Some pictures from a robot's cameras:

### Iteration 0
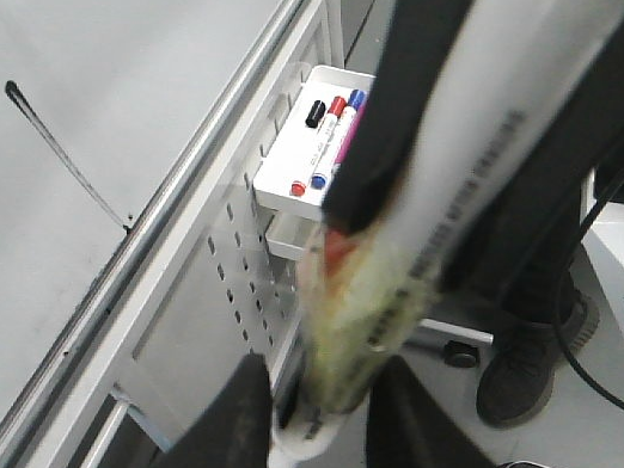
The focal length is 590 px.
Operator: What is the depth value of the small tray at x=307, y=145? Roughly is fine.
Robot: about 25 inches

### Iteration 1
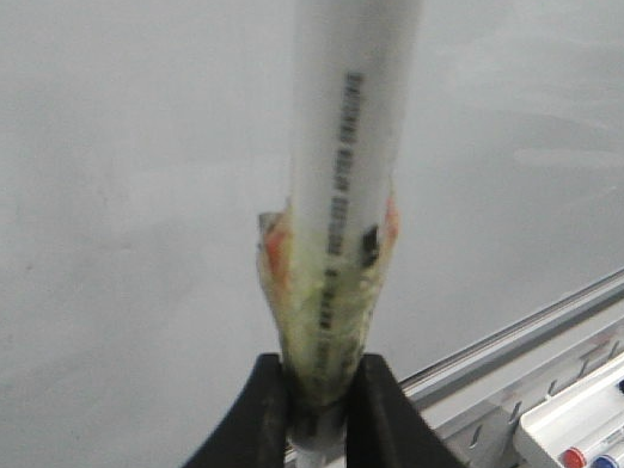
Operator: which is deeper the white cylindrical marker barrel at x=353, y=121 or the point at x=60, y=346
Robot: the point at x=60, y=346
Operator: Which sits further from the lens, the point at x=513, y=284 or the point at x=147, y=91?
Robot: the point at x=513, y=284
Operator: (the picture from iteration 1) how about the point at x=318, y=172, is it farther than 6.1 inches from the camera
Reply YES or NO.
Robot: NO
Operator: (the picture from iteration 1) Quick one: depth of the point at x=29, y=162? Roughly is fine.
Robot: about 6 inches
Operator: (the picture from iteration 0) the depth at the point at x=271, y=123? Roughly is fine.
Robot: about 24 inches
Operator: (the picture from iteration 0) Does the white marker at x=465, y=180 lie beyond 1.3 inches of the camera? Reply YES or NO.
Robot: YES
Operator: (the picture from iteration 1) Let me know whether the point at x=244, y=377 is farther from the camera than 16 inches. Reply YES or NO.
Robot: NO
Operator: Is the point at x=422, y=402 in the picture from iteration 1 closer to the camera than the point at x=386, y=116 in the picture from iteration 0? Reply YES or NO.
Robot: NO
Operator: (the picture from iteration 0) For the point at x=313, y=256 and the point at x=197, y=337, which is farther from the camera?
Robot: the point at x=197, y=337
